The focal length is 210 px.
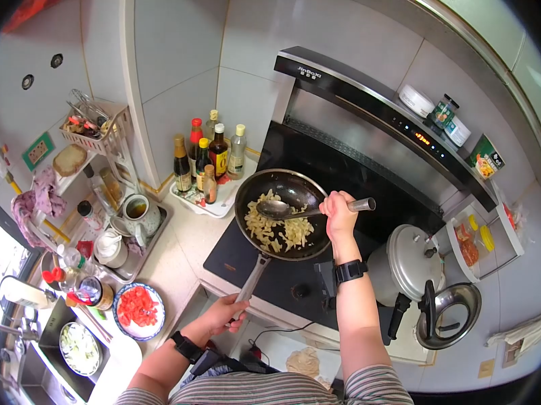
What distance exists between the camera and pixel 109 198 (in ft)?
1.921

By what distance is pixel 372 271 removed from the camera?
60.5 centimetres

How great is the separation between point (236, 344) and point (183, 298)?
832 millimetres

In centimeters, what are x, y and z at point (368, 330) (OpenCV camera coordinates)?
(17.4, 22.1, 28.2)

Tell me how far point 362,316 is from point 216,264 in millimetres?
477

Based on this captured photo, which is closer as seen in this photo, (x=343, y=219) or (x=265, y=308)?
(x=343, y=219)

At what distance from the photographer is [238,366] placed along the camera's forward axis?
1.335 ft

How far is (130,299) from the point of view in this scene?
18.86 inches

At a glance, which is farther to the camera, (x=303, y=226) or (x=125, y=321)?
(x=303, y=226)

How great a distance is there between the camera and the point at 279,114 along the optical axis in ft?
2.167

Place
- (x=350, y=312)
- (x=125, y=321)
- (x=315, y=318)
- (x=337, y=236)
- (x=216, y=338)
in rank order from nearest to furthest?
(x=350, y=312) < (x=337, y=236) < (x=125, y=321) < (x=315, y=318) < (x=216, y=338)

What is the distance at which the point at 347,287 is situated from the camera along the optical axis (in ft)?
1.144

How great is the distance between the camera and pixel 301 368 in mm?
1077

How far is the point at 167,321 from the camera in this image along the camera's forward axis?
496 millimetres

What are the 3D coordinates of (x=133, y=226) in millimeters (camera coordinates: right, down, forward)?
(-427, 72, 545)

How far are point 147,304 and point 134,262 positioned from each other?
0.169m

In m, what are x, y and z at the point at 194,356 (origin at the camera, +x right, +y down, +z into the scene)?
(-0.147, 0.305, 0.308)

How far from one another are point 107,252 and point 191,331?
40.4 cm

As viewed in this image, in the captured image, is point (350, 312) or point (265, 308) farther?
point (265, 308)

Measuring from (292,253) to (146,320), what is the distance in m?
0.508

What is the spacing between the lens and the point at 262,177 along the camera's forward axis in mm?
733

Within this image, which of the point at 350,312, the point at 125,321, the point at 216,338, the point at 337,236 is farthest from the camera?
the point at 216,338

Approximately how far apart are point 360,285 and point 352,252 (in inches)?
2.57
